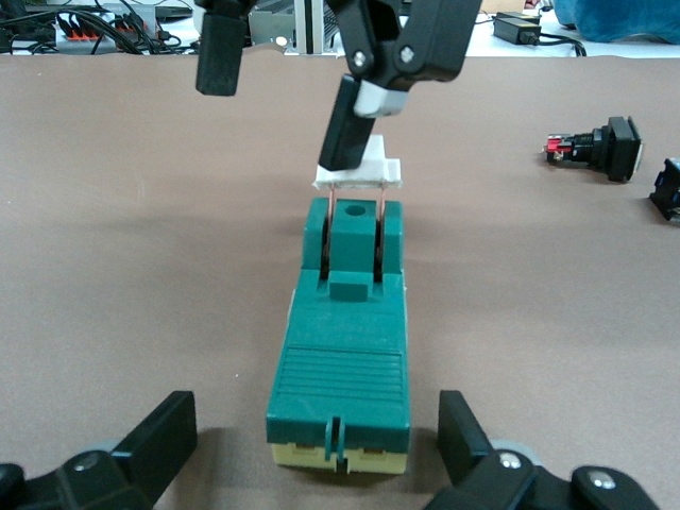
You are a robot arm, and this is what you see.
**Question:** I need to know which of the spot at pixel (73,368) and the spot at pixel (51,150) is farther from the camera.
**Answer:** The spot at pixel (51,150), by depth.

**Question:** What's the as-the-crow-flies distance from the spot at pixel (630,425) to the spot at pixel (561,316) (metres)?
**Answer:** Around 0.056 meters.

**Question:** depth check: the spot at pixel (366,417) vs the spot at pixel (630,425), which is farther
**Answer:** I think the spot at pixel (630,425).

**Question:** What's the spatial distance between the spot at pixel (632,310) and the spot at pixel (73,368) (metres)?
**Answer:** Close to 0.256 meters.

**Question:** Less than 0.27 meters from the camera: is that where the spot at pixel (561,316) is? Answer yes or no.
**Answer:** yes

**Question:** What's the z-distance of the spot at pixel (632,310) from the camera (metres)?
**Answer:** Somewhere near 0.199 meters.

**Question:** How far would I have to move to get from the spot at pixel (366,417) to the spot at pixel (51,150) in a straight line (metres)?
**Answer:** I get 0.369 meters.

**Question:** For this image, determine the depth of the spot at pixel (346,219). Use metres.
**Answer:** Maybe 0.174 meters.

